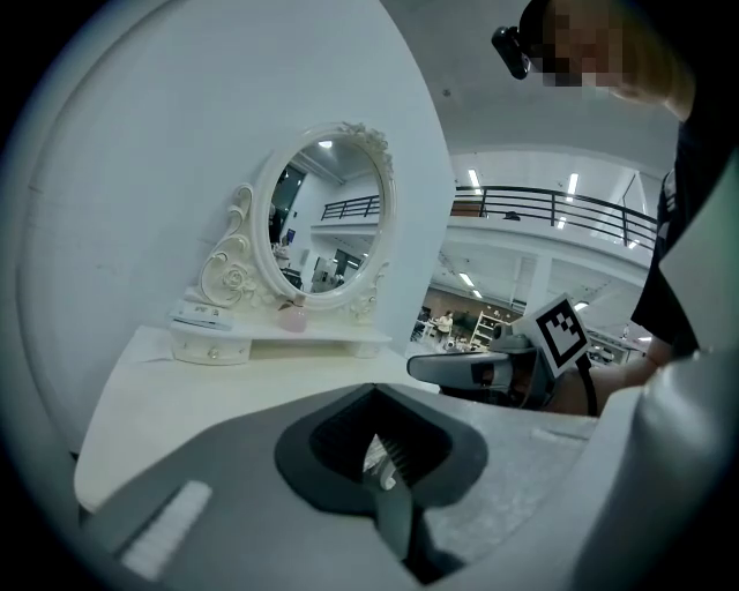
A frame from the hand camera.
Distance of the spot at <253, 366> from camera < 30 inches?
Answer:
yes
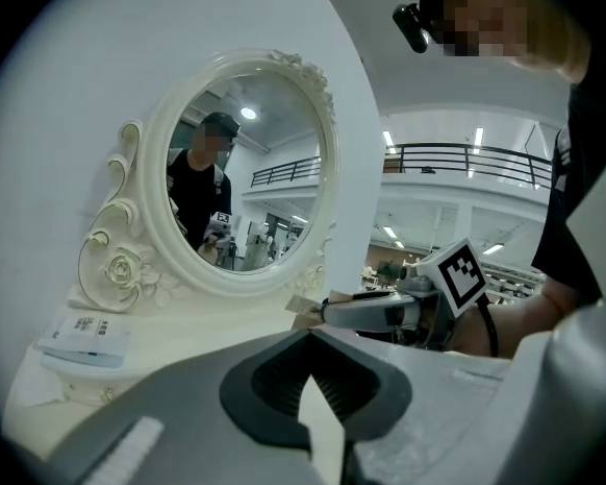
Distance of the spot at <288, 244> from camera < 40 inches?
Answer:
yes
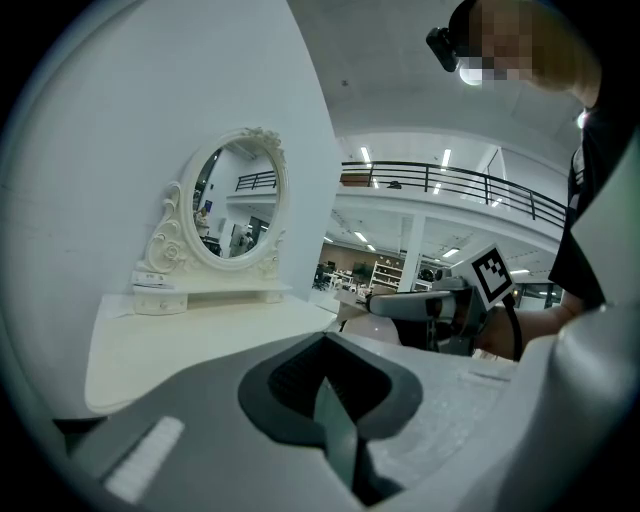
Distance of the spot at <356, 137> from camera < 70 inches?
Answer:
no
